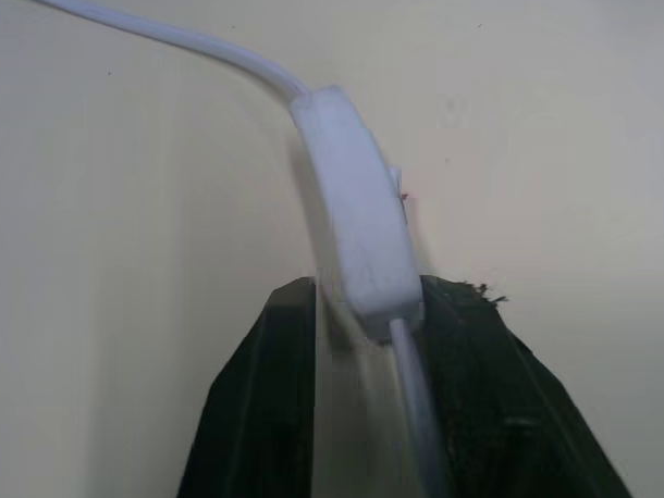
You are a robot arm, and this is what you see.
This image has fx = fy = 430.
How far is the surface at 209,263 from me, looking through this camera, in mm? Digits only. 109
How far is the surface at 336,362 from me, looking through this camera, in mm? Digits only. 95
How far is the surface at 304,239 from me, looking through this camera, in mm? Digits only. 108
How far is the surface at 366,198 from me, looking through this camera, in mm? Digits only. 86
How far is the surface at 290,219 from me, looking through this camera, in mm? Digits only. 110
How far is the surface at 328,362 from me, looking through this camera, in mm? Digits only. 95
